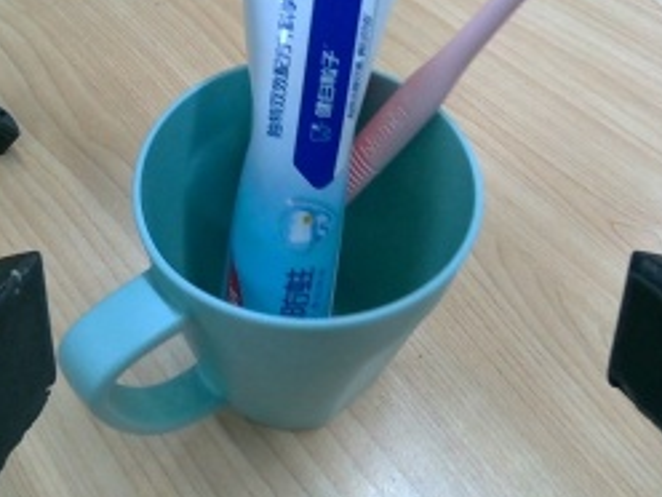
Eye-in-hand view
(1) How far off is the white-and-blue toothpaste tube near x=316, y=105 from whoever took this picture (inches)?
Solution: I'd say 5 in.
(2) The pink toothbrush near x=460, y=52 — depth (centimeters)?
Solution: Maybe 15 cm.
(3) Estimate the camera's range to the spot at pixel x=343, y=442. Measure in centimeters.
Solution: 21 cm or so.
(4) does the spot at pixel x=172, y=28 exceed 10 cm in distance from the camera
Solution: yep
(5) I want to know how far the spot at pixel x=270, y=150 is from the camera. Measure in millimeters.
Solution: It's about 139 mm away.
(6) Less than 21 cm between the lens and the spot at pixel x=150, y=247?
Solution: yep
